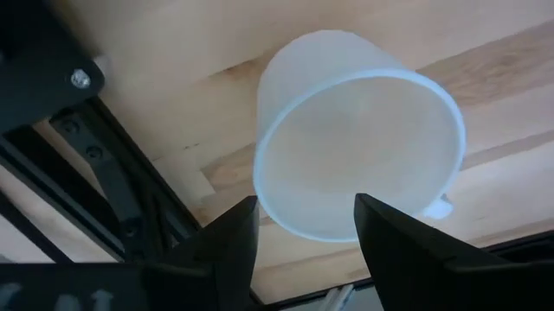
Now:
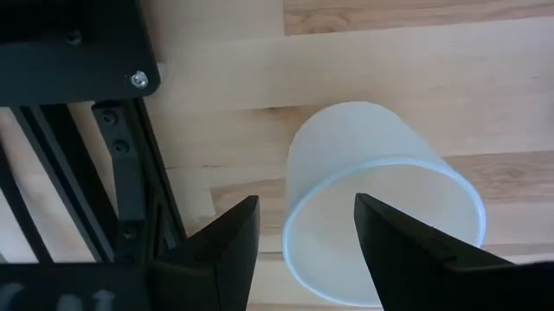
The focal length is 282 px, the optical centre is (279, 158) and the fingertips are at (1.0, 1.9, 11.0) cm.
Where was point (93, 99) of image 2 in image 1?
[49, 114]
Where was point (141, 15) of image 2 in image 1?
[55, 13]
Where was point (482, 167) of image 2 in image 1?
[471, 64]
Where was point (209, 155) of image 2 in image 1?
[185, 136]
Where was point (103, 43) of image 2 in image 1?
[26, 52]
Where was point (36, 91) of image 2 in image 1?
out of view
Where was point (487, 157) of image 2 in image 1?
[475, 52]
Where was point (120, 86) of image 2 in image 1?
[65, 92]
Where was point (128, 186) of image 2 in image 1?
[115, 188]
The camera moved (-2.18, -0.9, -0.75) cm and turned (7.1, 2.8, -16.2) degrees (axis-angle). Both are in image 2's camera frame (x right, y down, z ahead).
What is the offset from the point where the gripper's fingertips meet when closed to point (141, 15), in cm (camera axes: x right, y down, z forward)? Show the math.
Match in image 1: (55, 13)
Lens distortion: small
Without the rotation = (55, 13) rotated by (-7.1, -2.8, 16.2) degrees = (92, -5)
Shift in x = 92 − 141 = -49 px
Pixels from centre = 92 − 279 = -187 px
Depth = (focal length × move right − pixels from centre × move ahead) / shift = (282 × (-2.18) − (-187) × (-0.75)) / (-49) = (-614.76 − 140.25) / (-49) = -755.01 / (-49) = 15.4 cm
Right of the camera ≈ -7.7 cm
Down from the camera ≈ -8.0 cm
Offset = (right, down, depth) − fingertips = (-7.7, -8.0, 15.4) − (1.0, 1.9, 11.0) = (-8.7, -9.9, 4.4) cm
Would closing now pinch that exact spot? no
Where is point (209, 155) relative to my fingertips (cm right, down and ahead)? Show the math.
Match in image 1: (185, 136)
Lens distortion: small
Without the rotation = (185, 136) rotated by (-7.1, -2.8, 16.2) degrees = (176, 143)
Shift in x = 176 − 209 = -33 px
Pixels from centre = 176 − 279 = -103 px
Depth = (focal length × move right − pixels from centre × move ahead) / shift = (282 × (-2.18) − (-103) × (-0.75)) / (-33) = (-614.76 − 77.25) / (-33) = -692.01 / (-33) = 21.0 cm
Right of the camera = (x − centre x) × depth / focal length = (209 − 279) × 21.0 / 282 = -5.2 cm
Down from the camera = (y − centre y) × depth / focal length = (155 − 158) × 21.0 / 282 = -0.2 cm
Offset = (right, down, depth) − fingertips = (-5.2, -0.2, 21.0) − (1.0, 1.9, 11.0) = (-6.2, -2.1, 10.0) cm
Would closing now pinch that exact spot? no
